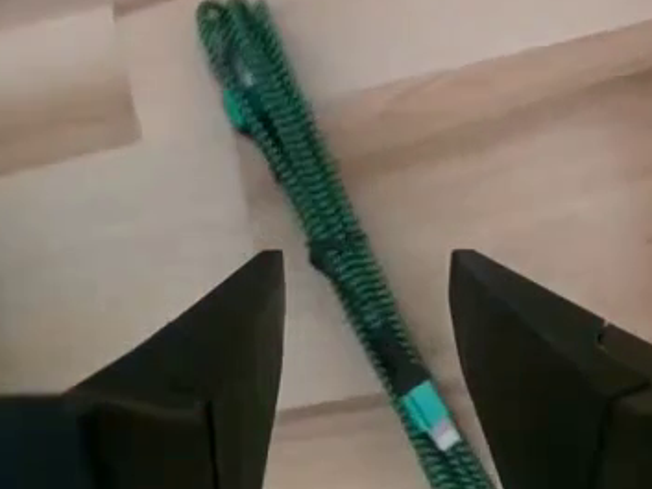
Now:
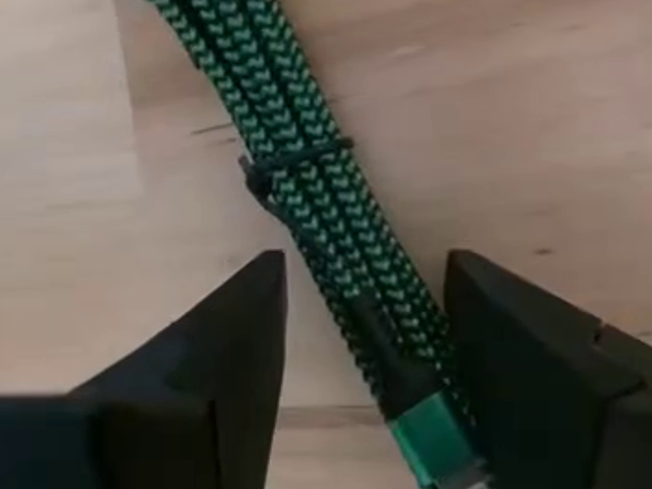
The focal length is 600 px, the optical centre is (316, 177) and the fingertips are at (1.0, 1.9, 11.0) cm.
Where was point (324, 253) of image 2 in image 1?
[358, 299]
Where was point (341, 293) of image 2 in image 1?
[368, 325]
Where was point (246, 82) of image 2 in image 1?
[310, 187]
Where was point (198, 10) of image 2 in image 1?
[281, 138]
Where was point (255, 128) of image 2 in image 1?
[314, 215]
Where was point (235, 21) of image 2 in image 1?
[302, 144]
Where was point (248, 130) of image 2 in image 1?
[310, 216]
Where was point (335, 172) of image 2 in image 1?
[363, 252]
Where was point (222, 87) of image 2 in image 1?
[294, 190]
